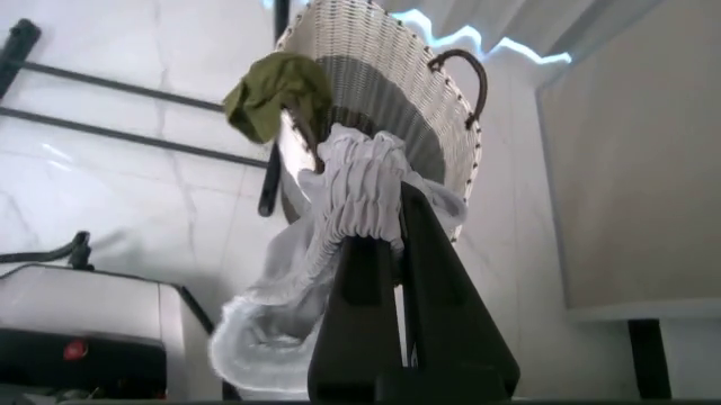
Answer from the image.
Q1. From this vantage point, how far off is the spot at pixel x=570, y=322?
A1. About 1040 millimetres.

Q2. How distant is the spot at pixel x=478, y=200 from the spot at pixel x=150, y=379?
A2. About 924 millimetres.

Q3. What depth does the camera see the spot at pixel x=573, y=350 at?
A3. About 1017 millimetres.

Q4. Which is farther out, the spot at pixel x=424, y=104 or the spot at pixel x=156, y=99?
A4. The spot at pixel x=156, y=99.

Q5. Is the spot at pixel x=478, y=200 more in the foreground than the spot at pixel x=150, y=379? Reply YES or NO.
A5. NO.

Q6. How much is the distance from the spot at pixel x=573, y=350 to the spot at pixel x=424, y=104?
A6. About 821 millimetres.

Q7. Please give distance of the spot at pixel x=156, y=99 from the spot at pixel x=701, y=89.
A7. About 1361 millimetres.

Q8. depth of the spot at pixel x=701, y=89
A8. About 825 millimetres.

